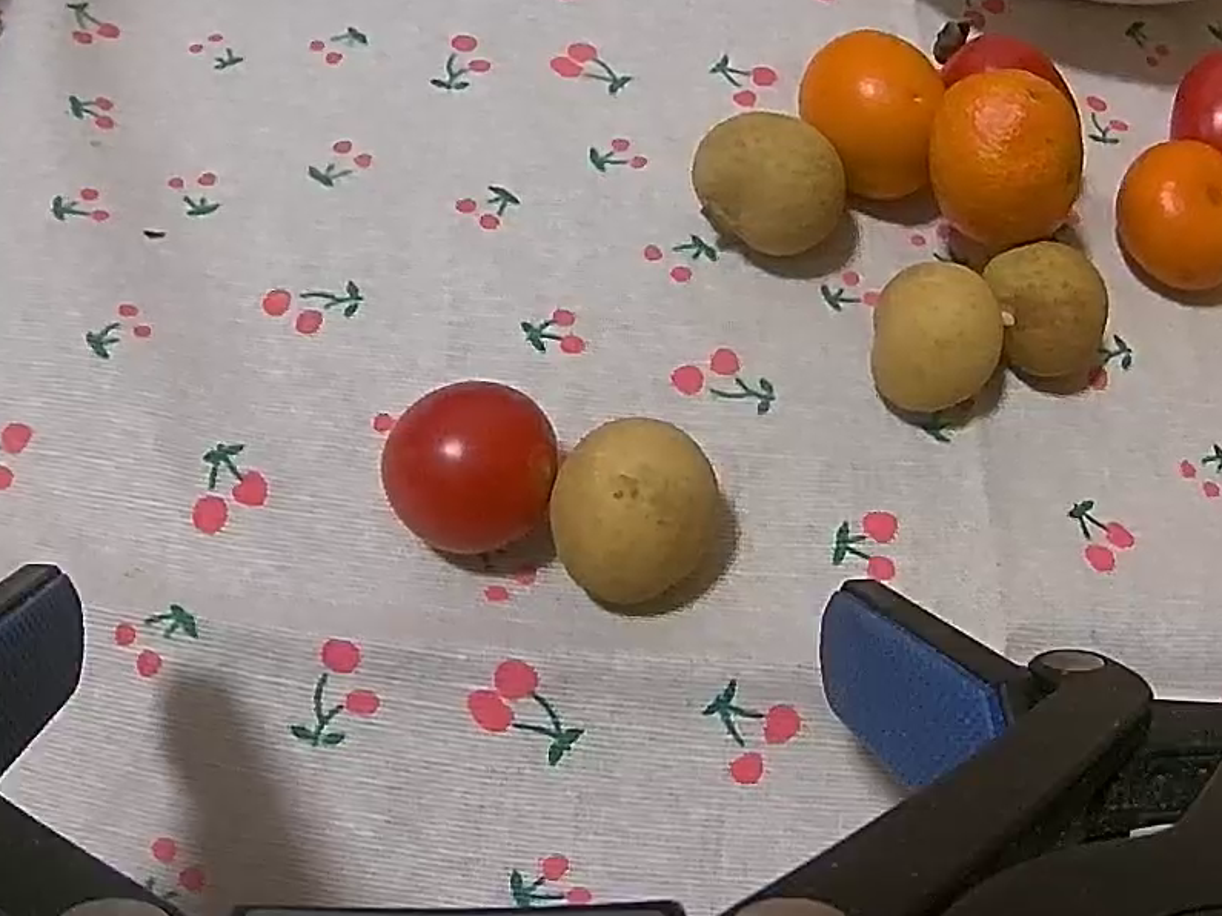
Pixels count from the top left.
Shove the red cherry tomato located at [466, 467] away from the small tan fruit located at [766, 177]: does it go right or left in this picture? Left
Moving the red cherry tomato located at [466, 467] only sideways to close the gap with the small tan fruit located at [766, 177], does it go right or left? Right
I want a half-size crop that includes the part of the cloth located at [322, 100]. Which half do I discard, left or right? Right
